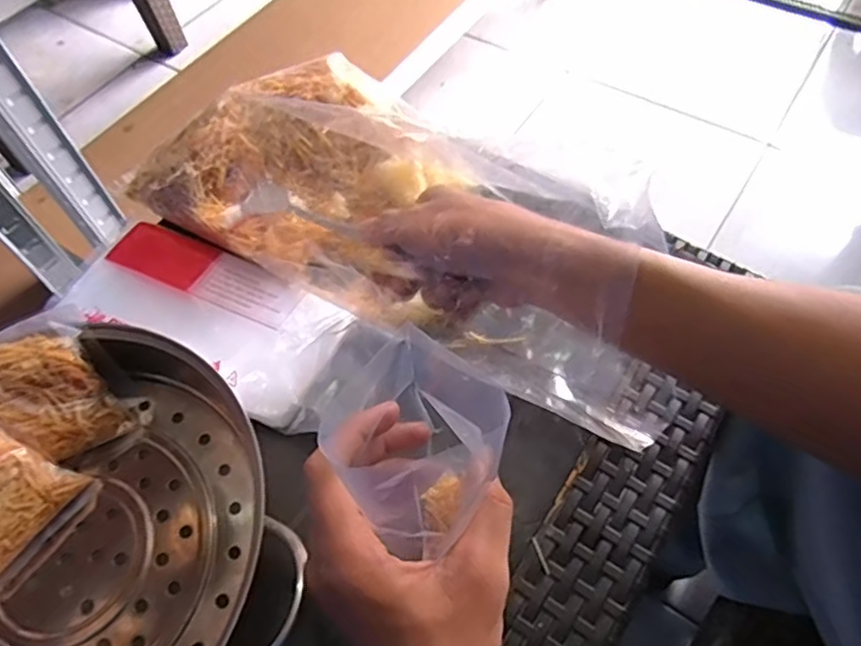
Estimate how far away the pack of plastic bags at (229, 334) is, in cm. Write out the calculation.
Opposite edges: (60, 301), (316, 430)
True size ≈ 20.4 cm
Size in pixels = √((316 − 60)² + (430 − 301)²) = 287 px
Focal length ≈ 640 px
Depth = focal length × true size ÷ size in pixels = 640 × 20.4 ÷ 287 = 45.5 cm
